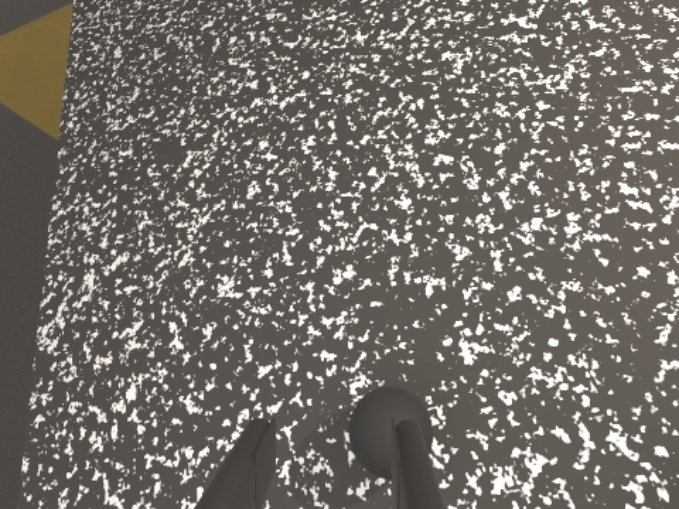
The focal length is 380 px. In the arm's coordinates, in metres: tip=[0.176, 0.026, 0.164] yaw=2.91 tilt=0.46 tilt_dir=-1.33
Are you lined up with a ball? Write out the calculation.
Ball: at (378, 426)
Where the gripper would land: (384, 426)
Offset right in the image ≈ -0.004 m
Offset up in the image ≈ 0.000 m
Image right, in the arm's axes = (cos(yaw), sin(yaw)) = (cos(2.91), sin(2.91)) = (-0.973, 0.230)
Image up, in the arm's axes = (-sin(yaw), cos(yaw)) = (-0.230, -0.973)
Move = offset right × image right + offset up × image up = -0.004 × (-0.973, 0.230) + 0.000 × (-0.230, -0.973) = (0.004, -0.001) m
New position = tip + move = (0.176, 0.026) + (0.004, -0.001) = (0.180, 0.025) m
Length of the move = √(0.004² + (-0.001)²) = 0.004 m
Lined up (within 0.02 m)? 0.004 < 0.02, so yes
